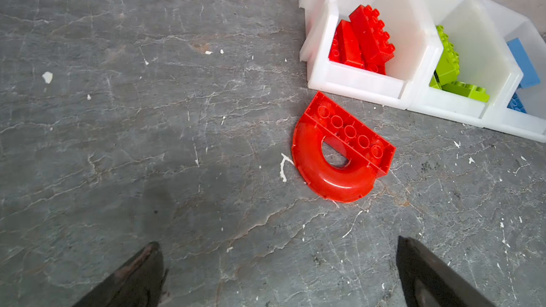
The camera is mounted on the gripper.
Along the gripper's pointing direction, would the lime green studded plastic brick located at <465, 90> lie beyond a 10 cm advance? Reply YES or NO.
YES
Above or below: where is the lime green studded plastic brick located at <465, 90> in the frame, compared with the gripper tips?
Above
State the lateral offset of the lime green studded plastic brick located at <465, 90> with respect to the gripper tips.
Right: 22.5 cm
